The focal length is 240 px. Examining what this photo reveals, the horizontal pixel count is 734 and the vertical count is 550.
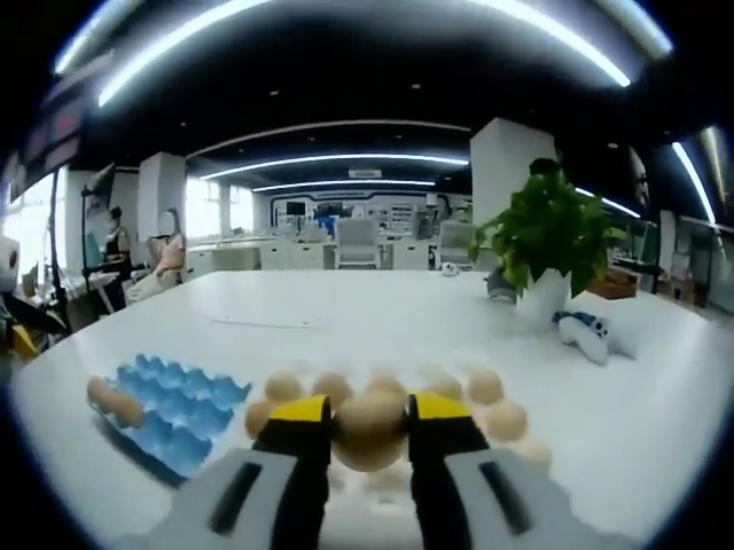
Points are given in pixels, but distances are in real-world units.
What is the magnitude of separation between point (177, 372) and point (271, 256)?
100.57 inches

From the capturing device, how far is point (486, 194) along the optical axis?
2.916 meters

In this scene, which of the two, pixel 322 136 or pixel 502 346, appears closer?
pixel 502 346

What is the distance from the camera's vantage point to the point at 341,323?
0.480 m

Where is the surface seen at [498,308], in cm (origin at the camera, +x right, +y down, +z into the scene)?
(32.4, 6.4, 54.5)

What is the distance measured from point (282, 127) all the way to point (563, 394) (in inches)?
173.65

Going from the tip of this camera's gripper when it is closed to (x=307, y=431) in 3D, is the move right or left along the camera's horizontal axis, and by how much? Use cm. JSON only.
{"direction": "left", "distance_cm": 3.3}

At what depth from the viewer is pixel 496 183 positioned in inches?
103.62

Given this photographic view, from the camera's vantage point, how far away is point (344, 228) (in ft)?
8.080

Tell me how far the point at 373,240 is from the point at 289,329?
2156 mm

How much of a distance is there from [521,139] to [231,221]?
20.430ft

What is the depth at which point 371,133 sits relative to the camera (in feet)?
12.016

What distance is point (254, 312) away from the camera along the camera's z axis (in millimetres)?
530

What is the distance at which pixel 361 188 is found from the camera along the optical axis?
553.5 centimetres

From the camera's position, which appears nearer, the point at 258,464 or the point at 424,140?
the point at 258,464

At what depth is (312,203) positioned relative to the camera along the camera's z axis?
5.600 metres

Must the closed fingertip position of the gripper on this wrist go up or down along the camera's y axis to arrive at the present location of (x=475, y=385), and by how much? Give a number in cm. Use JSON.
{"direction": "down", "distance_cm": 4.4}

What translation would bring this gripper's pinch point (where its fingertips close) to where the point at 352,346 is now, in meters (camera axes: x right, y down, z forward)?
(-0.040, 0.048, 0.257)

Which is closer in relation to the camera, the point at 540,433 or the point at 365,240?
the point at 540,433

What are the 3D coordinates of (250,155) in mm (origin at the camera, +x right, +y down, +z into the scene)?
(-2510, -2706, 4088)

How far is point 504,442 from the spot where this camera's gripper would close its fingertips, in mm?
122

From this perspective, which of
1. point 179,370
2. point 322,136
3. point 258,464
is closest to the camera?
point 258,464

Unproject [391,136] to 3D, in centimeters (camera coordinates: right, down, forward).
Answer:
(39.6, -269.1, 381.0)

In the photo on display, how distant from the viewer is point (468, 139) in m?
3.555

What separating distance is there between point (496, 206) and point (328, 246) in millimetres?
2178

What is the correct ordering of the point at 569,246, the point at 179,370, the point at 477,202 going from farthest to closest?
the point at 477,202, the point at 569,246, the point at 179,370

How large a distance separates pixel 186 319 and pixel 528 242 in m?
0.775
